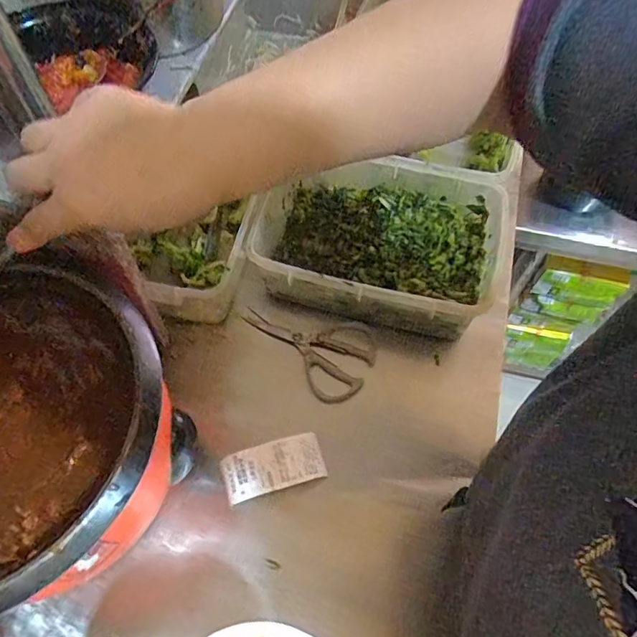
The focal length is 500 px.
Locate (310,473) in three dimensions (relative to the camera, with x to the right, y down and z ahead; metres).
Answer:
(-0.009, 0.182, 0.594)

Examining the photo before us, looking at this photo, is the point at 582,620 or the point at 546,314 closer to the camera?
the point at 582,620

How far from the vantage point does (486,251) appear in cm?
70.7

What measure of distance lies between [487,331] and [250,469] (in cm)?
36.4

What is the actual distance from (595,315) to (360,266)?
0.740 meters

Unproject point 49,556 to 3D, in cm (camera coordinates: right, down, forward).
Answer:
(-18.9, 16.8, 35.6)

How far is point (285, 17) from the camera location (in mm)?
1102

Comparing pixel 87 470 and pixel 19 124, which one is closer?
pixel 19 124

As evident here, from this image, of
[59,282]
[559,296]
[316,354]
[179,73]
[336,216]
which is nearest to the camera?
[59,282]

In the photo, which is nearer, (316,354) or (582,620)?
(582,620)

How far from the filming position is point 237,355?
0.707m

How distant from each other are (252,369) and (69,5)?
459mm

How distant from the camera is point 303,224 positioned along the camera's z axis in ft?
2.541

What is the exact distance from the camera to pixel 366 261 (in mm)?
721

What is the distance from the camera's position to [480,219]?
0.739 m

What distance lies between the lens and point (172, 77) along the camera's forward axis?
0.555 metres

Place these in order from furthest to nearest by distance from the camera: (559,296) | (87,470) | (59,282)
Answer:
(559,296) > (59,282) > (87,470)

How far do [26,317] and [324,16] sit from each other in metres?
0.944

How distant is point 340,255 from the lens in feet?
2.441

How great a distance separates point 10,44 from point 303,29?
930 mm

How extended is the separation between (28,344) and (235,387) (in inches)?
11.66

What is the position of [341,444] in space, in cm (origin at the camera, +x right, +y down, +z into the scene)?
(3.1, 17.5, 70.3)

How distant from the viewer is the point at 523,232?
0.876 metres
